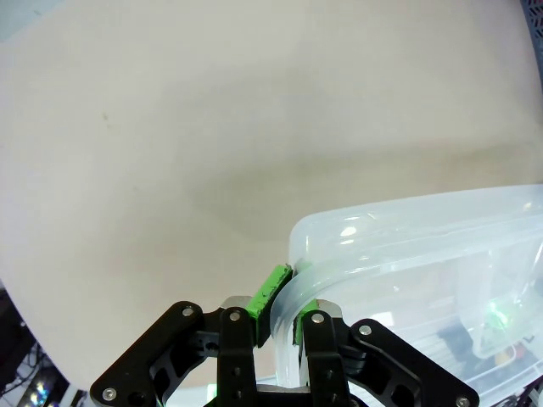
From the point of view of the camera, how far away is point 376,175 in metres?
0.34

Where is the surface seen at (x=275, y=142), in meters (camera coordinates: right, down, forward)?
(0.004, -0.070, 0.327)

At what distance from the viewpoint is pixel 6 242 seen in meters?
0.35

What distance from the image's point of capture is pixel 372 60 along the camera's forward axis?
30.1 cm

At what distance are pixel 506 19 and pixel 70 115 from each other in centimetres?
59.3

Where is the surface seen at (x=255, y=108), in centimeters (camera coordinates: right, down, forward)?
(-1.6, -10.5, 31.4)

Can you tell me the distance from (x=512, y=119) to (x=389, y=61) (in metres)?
0.21

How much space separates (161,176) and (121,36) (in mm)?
172

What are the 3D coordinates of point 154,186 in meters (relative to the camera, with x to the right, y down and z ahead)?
(-0.133, -0.025, 0.335)

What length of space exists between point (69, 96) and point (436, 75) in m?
0.44

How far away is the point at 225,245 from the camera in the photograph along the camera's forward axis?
0.36 meters

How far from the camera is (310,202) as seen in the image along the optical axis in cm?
35.0

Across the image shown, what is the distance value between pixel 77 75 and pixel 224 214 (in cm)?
24.6

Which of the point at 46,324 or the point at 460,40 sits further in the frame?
the point at 46,324

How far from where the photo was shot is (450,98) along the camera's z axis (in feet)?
1.04

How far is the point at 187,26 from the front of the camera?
0.28 metres

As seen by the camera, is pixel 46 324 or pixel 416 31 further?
pixel 46 324

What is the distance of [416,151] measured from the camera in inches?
13.25

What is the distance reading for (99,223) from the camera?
1.134 feet

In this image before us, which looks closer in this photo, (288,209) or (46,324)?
(288,209)

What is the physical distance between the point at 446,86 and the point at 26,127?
0.53m
